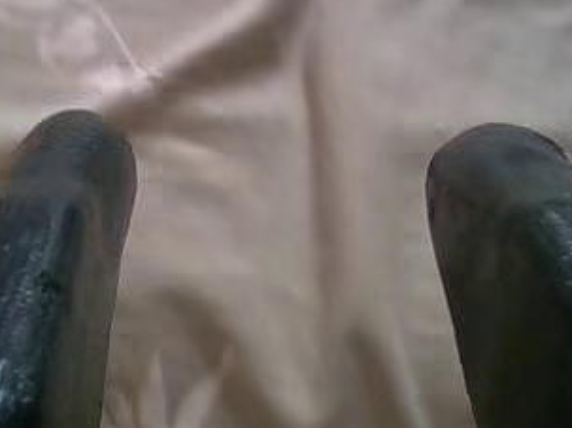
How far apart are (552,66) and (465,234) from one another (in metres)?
0.251

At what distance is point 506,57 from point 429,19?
35mm

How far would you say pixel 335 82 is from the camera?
0.993ft

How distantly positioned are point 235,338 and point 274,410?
0.029m

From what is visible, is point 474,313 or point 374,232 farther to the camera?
point 374,232

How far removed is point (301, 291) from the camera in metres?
0.284

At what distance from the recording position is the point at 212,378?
279 millimetres

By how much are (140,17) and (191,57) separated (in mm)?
27

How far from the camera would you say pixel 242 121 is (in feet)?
0.963

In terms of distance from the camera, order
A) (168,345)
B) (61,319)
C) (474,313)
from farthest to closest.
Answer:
(168,345)
(474,313)
(61,319)

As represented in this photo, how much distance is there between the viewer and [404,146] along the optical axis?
0.300m

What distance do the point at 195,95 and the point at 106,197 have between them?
0.214m

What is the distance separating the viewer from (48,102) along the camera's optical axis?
28.2 cm

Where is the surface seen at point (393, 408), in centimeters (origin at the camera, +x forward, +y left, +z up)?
(28.3, -3.7, -6.8)

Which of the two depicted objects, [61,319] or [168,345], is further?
[168,345]

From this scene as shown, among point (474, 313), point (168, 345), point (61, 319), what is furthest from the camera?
point (168, 345)

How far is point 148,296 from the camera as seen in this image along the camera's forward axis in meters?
0.276

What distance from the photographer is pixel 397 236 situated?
11.49 inches

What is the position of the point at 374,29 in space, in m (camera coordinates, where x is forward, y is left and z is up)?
(0.310, -0.036, 0.076)

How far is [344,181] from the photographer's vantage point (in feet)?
0.964

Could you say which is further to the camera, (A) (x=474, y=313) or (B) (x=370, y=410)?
(B) (x=370, y=410)

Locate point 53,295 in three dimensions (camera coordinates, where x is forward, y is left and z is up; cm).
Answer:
(6.3, 1.9, -0.7)

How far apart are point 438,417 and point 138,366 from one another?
0.108 meters
